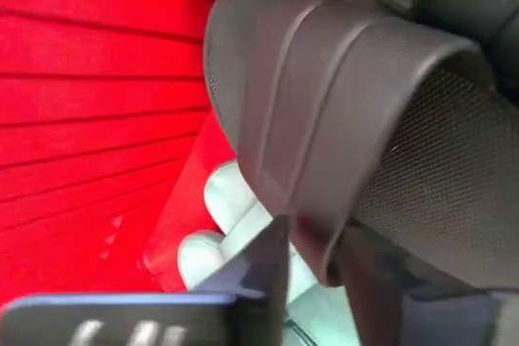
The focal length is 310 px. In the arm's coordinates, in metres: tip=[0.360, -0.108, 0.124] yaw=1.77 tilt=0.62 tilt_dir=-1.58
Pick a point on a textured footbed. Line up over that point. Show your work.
Textured footbed: at (455, 144)
Where the gripper would land: (318, 226)
Error right in the image ≈ 0.035 m
Error up in the image ≈ 0.028 m
Image right, in the arm's axes = (cos(yaw), sin(yaw)) = (cos(1.77), sin(1.77)) = (-0.198, 0.980)
Image up, in the arm's axes = (-sin(yaw), cos(yaw)) = (-0.980, -0.198)
Move = error right × image right + error up × image up = 0.035 × (-0.198, 0.980) + 0.028 × (-0.980, -0.198) = (-0.034, 0.029) m
Target = tip + move = (0.360, -0.108) + (-0.034, 0.029) = (0.326, -0.079) m
Length of the move = √((-0.034)² + 0.029²) = 0.045 m
Lined up to begin with (within 0.02 m)? 0.045 ≥ 0.02, so no
